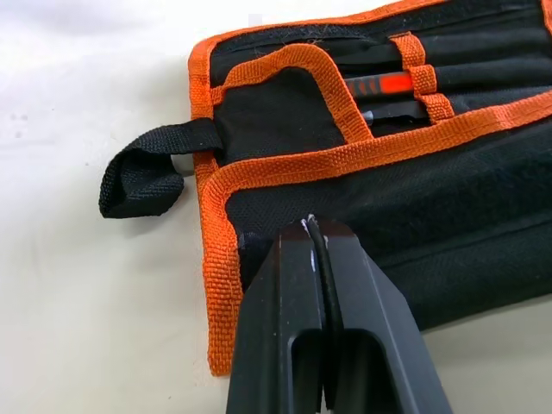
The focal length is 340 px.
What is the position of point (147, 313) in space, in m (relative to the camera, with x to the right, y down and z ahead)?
(-0.037, 0.031, 0.097)

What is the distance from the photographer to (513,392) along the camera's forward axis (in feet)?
0.262

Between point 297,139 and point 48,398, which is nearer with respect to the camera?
point 48,398

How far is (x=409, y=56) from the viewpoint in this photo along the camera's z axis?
145 millimetres

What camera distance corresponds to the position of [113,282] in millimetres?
103

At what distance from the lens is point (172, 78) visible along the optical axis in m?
0.156

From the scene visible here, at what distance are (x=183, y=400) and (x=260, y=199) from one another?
0.061 metres

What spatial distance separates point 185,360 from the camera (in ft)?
0.295

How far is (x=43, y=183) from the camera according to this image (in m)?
0.125

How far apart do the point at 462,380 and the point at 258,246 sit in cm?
6.3

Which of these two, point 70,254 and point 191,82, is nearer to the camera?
point 70,254

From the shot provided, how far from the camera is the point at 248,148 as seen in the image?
0.416 ft

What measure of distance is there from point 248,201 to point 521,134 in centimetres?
9.1

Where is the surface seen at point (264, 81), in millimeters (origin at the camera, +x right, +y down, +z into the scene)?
(-5, -52, 142)

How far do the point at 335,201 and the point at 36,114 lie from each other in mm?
136

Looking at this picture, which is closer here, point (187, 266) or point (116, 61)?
point (187, 266)

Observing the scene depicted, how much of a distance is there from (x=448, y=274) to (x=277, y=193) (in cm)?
5.6

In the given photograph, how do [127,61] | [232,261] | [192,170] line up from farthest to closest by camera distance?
[127,61] > [192,170] > [232,261]

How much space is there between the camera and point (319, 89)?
13.4 cm

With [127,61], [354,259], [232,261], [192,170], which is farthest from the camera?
[127,61]

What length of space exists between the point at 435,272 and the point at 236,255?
0.184ft

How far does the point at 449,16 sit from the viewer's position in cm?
15.6

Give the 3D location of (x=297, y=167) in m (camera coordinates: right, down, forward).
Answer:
(0.007, -0.013, 0.113)
